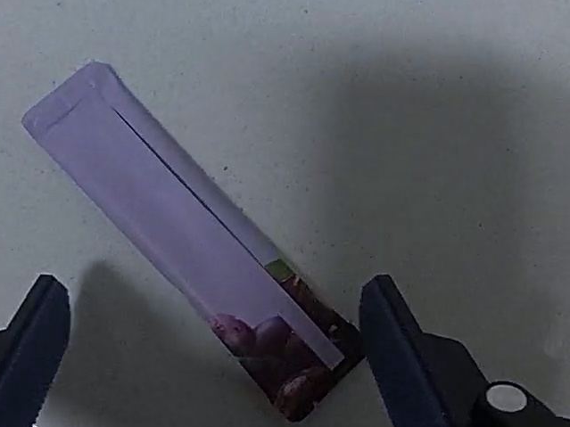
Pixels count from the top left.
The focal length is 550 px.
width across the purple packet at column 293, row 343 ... 2.5 centimetres.
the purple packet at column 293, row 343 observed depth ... 12.6 centimetres.
